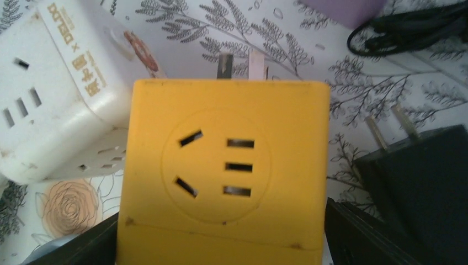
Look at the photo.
1. As seen from the camera, a string stretched from the gripper to the black adapter seen at (419,182) would run in which direction, left or right?
right
2. If the flat metal prongs is pushed straight away from the black adapter seen at (419,182), which way does the flat metal prongs slide in the image, right or left?
left
3. Suppose you tipped the photo onto its side so its top edge faced right. Which of the yellow plug cube seen at (223,171) or the white cube adapter seen at (49,110) would sit nearer the left edge?
the yellow plug cube
4. Which side edge of the image does the white cube adapter seen at (49,110) manage to be nearer to than the flat metal prongs, left or right?
left
5. Working rightmost-first in the camera view, which should be grasped before the other, the white cube adapter seen at (49,110) or the yellow plug cube seen at (223,171)?
the yellow plug cube
6. Suppose the flat metal prongs were placed in the yellow plug cube seen at (223,171)'s spot. Would it appear larger in the camera image than it does now?
yes
